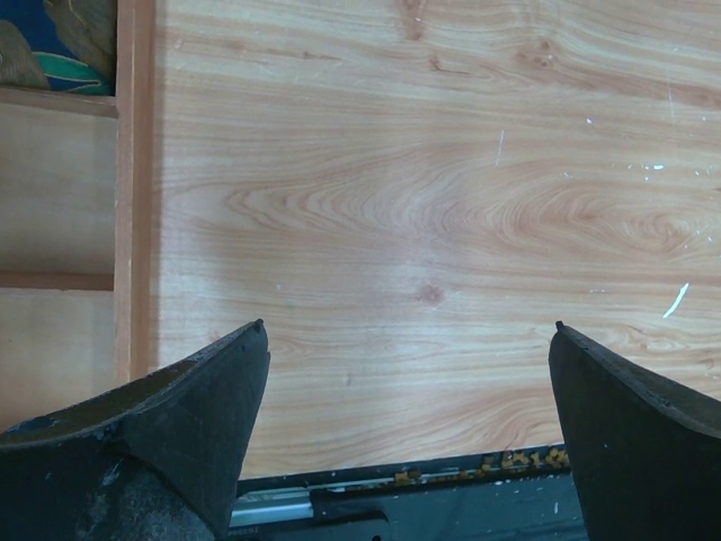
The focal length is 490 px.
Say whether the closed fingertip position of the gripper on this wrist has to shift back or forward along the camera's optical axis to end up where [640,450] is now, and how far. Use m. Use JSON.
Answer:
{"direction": "back", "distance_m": 0.063}

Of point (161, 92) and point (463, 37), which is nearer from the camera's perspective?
point (161, 92)

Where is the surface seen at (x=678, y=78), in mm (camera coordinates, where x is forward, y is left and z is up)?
(330, -231, 140)

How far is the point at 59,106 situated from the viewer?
0.803ft

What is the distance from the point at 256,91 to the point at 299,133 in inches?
1.22

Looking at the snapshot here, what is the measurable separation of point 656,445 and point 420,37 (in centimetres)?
26.9

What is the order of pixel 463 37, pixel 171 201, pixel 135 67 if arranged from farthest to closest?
pixel 463 37, pixel 171 201, pixel 135 67

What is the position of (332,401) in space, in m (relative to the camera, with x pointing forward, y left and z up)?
(0.309, 0.017, -0.083)

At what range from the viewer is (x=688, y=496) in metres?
0.070

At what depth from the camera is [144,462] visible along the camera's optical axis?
0.083 m

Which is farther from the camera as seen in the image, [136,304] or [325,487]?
[325,487]

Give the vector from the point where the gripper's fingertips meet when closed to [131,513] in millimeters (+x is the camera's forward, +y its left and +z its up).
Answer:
(-69, 51, -19)

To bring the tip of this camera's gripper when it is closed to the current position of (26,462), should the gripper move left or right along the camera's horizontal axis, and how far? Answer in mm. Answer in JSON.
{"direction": "left", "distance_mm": 53}

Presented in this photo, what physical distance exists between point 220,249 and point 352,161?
0.297ft

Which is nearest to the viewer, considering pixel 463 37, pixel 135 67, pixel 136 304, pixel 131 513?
pixel 131 513

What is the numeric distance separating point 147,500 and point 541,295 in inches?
11.66

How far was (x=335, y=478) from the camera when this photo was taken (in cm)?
32.1

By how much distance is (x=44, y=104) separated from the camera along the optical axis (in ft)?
0.799

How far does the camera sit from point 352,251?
0.298 meters

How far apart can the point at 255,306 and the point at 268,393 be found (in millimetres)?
55

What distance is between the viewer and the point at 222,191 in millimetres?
278

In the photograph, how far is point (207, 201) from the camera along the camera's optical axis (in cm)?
27.7

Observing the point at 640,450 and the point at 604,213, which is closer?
the point at 640,450

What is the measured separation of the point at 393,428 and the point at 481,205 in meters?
0.158

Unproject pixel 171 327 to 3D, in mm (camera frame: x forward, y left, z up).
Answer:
(282, 104, -32)

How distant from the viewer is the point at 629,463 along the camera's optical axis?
0.090 m

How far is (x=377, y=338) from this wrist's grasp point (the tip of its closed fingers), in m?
0.163
